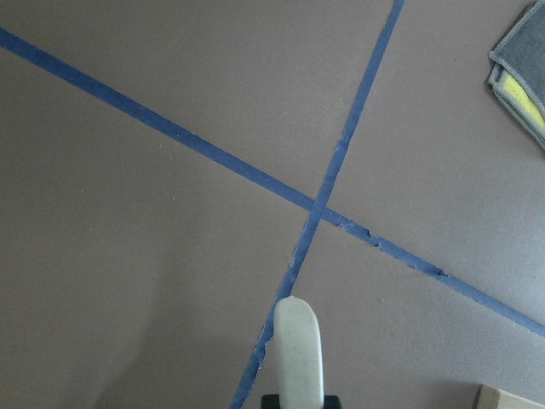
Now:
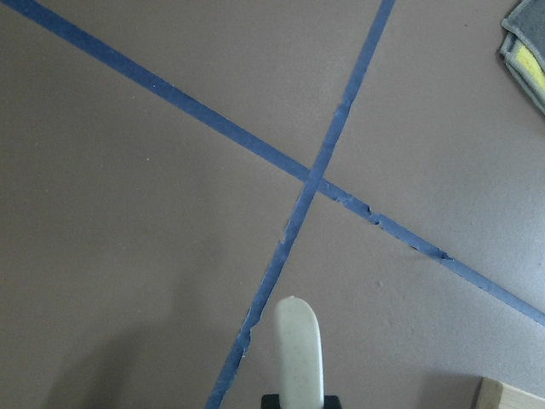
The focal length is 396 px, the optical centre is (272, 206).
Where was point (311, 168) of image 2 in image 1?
[315, 198]
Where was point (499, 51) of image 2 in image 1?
[487, 81]
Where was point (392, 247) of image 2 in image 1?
[391, 266]
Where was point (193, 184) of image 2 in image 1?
[212, 218]
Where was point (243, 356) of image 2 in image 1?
[259, 368]
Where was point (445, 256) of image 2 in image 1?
[442, 273]
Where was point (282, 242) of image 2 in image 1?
[291, 265]
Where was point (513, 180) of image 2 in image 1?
[504, 200]
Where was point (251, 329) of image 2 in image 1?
[266, 343]
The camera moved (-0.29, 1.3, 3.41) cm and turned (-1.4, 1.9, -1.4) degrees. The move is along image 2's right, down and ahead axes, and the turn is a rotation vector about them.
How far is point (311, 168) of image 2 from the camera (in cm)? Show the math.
Same point in image 1: (315, 198)
Lens distortion: small
With the camera's turn undone = (315, 198) rotated by (1.4, -1.9, 1.4) degrees = (302, 189)
Disparity in y = 189 − 168 = 21 px
Pixels from centre = 189 − 206 = -17 px
Depth = (focal length × move down − pixels from centre × move ahead) ÷ disparity = (396 × 1.3 − (-17) × 3.41) ÷ 21 = (514.8 − (-57.97)) ÷ 21 = 572.77 ÷ 21 = 27.3 cm
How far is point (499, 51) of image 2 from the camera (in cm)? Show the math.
Same point in image 1: (487, 81)
Lens distortion: small
With the camera's turn undone = (487, 81) rotated by (1.4, -1.9, 1.4) degrees = (475, 78)
Disparity in y = 78 − 51 = 27 px
Pixels from centre = 78 − 206 = -128 px
Depth = (focal length × move down − pixels from centre × move ahead) ÷ disparity = (396 × 1.3 − (-128) × 3.41) ÷ 27 = (514.8 − (-436.48)) ÷ 27 = 951.28 ÷ 27 = 35.2 cm
